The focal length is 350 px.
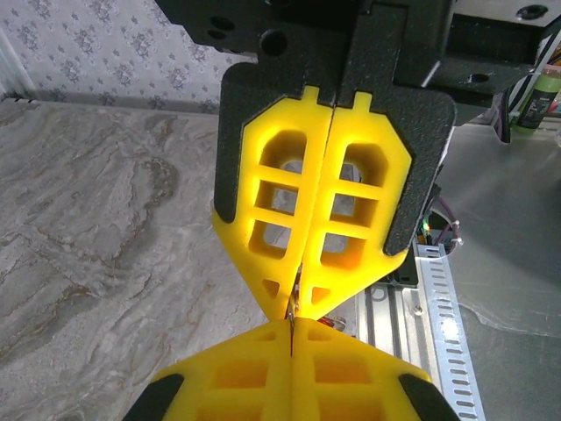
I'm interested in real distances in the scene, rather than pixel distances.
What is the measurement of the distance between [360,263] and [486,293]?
443 millimetres

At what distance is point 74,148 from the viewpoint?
61.0 centimetres

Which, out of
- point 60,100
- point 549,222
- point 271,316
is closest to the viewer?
point 271,316

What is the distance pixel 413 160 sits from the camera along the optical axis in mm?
79

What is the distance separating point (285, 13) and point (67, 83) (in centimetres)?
86.2

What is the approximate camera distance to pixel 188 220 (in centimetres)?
51.1

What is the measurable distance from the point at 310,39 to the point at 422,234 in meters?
0.485

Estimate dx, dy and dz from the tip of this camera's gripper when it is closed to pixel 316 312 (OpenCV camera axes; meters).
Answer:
(0.007, -0.007, 0.003)

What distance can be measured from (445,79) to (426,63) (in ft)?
0.125

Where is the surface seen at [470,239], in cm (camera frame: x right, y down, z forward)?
(27.3, 4.1, 50.3)

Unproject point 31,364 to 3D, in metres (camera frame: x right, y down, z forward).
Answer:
(-0.279, 0.169, 0.374)

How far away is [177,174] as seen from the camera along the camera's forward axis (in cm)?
57.5

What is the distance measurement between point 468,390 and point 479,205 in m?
0.292

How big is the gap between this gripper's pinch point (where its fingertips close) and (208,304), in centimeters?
35.6

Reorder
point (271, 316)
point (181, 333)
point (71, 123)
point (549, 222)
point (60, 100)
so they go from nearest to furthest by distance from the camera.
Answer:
point (271, 316) → point (181, 333) → point (549, 222) → point (71, 123) → point (60, 100)

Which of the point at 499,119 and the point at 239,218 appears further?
the point at 499,119

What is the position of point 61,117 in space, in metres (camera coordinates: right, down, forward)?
(-0.438, -0.183, 0.669)

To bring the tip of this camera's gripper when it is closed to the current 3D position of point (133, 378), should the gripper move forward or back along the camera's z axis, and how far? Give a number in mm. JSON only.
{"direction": "forward", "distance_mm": 275}

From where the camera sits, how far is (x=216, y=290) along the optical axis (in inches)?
17.26

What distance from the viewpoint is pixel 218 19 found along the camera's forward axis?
0.290 feet

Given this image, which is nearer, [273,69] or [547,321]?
[273,69]

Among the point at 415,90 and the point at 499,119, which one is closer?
the point at 415,90

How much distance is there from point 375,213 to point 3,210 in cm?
61.9

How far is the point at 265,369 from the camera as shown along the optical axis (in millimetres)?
70

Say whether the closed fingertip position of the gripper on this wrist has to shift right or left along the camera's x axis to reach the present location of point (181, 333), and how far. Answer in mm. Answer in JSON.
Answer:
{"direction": "left", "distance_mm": 122}

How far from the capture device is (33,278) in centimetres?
44.1

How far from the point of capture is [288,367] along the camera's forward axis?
66 mm
